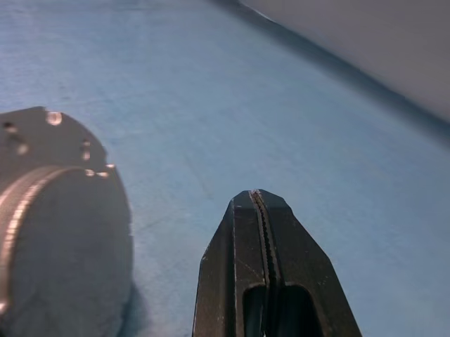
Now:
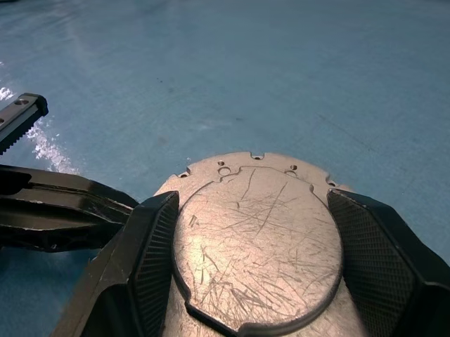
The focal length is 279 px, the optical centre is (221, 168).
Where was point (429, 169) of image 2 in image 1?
hidden
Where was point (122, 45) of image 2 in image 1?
[43, 35]
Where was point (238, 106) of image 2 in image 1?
[118, 131]
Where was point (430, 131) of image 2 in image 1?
hidden
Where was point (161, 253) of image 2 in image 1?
on the gripper
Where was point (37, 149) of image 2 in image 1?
out of view
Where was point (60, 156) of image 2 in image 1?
out of view
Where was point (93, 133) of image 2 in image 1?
out of view
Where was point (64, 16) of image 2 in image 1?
out of view
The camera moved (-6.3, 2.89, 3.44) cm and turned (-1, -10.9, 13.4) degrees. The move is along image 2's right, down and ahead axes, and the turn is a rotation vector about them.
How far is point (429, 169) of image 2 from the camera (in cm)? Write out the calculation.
Match in image 1: hidden, so can't triangulate
Depth ≈ 16.5 cm
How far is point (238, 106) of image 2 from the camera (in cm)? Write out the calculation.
Match in image 1: (118, 131)
Lens distortion: small
Corrected for the turn = (118, 131) rotated by (1, 10.9, -13.4) degrees = (169, 146)
Parallax in x = 169 − 238 = -69 px
Pixels from centre = 169 − 221 = -52 px
Depth = (focal length × move right − pixels from centre × move ahead) ÷ parallax = (279 × (-6.3) − (-52) × 3.44) ÷ (-69) = (-1757.7 − (-178.88)) ÷ (-69) = -1578.82 ÷ (-69) = 22.9 cm
